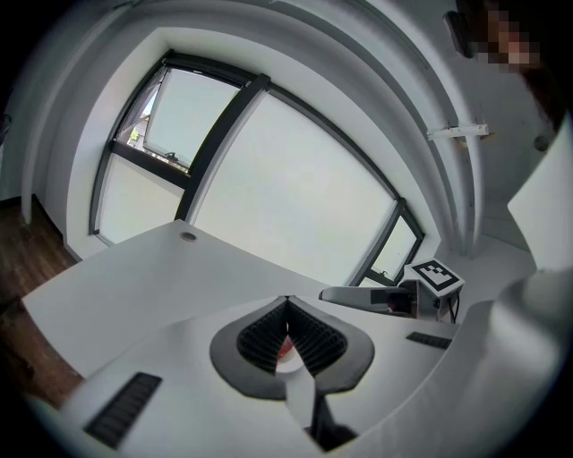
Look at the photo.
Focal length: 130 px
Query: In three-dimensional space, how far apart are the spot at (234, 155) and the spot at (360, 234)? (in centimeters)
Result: They're about 122.1 centimeters apart.
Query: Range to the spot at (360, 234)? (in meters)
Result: Its depth is about 1.167 meters.
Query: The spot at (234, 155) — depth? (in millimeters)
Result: The spot at (234, 155) sits about 786 millimeters away.
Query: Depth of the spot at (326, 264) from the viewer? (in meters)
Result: The spot at (326, 264) sits about 1.164 meters away.
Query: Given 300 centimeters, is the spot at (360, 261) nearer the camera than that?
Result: Yes
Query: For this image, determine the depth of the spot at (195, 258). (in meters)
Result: Roughly 0.355 meters from the viewpoint.
